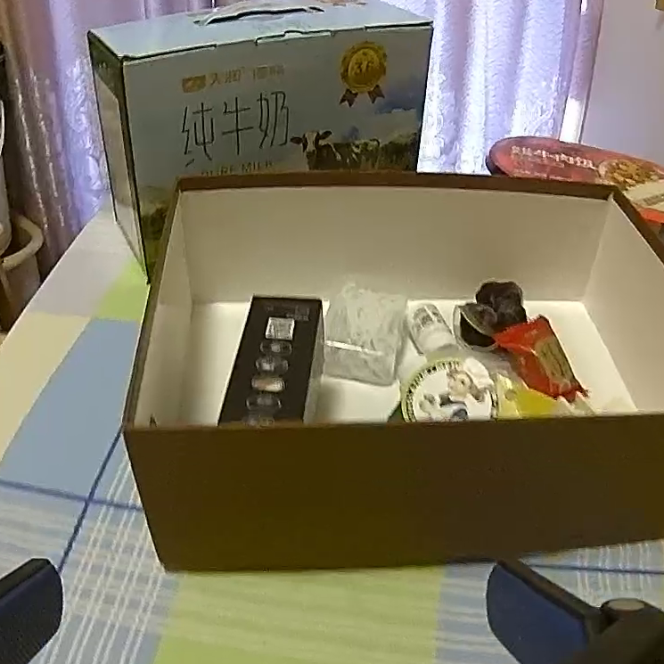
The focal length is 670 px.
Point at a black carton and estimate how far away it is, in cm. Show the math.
Position in the image: (275, 367)
Edges: (237, 355), (318, 373)
Apparent span = √((318 − 237)² + (373 − 355)²) = 83 px
Physical span ≈ 4.6 cm
Distance = focal length × physical span ÷ apparent span = 670 × 4.6 ÷ 83 = 37.1 cm
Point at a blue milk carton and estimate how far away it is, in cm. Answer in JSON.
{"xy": [272, 105], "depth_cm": 47.7}
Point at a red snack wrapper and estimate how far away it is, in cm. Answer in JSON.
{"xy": [542, 364], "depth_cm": 42.7}
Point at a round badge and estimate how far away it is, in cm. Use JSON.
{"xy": [448, 390], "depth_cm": 40.4}
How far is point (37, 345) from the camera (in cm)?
49.7
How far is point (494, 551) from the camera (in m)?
0.354
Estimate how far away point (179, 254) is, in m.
0.448
